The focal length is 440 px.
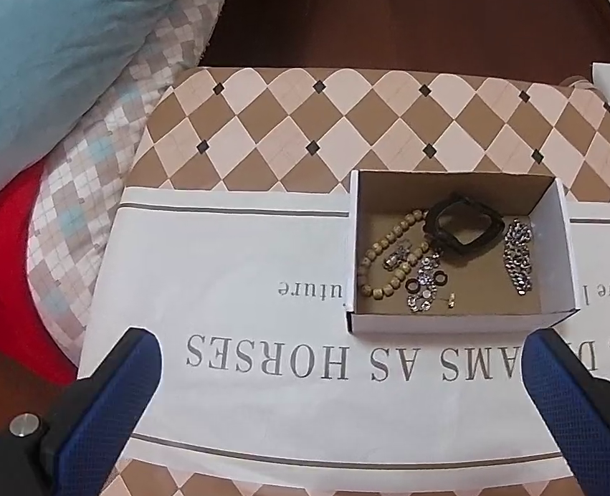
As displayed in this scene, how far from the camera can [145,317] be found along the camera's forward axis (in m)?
0.40

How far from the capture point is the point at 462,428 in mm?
328

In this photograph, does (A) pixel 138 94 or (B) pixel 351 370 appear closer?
(B) pixel 351 370

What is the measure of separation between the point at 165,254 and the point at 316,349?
173 mm

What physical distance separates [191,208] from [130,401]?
13.83 inches

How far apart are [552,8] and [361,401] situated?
1395 mm

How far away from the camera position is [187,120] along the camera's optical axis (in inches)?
18.90

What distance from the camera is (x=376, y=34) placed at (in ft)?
3.63

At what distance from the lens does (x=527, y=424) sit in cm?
32.0

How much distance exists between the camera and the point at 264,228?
0.42 meters

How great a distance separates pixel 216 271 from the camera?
15.96 inches

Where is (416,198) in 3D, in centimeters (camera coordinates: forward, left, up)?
(37.6, -9.8, 4.3)

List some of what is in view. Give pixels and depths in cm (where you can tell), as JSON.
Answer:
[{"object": "silver chain", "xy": [517, 256]}, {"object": "blue quilt", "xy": [35, 3], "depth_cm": 36.3}, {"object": "wooden bead bracelet", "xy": [384, 256]}, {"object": "shallow cardboard box", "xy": [563, 245], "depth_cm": 31.2}, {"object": "checkered table", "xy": [336, 118], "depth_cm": 45.8}, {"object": "black band", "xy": [463, 223]}]

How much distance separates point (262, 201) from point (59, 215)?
0.22m

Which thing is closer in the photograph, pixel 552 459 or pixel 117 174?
pixel 552 459

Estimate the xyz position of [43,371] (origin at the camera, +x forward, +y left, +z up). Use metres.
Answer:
(0.527, 0.370, -0.182)

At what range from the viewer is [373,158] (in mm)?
434

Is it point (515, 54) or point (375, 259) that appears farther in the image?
point (515, 54)
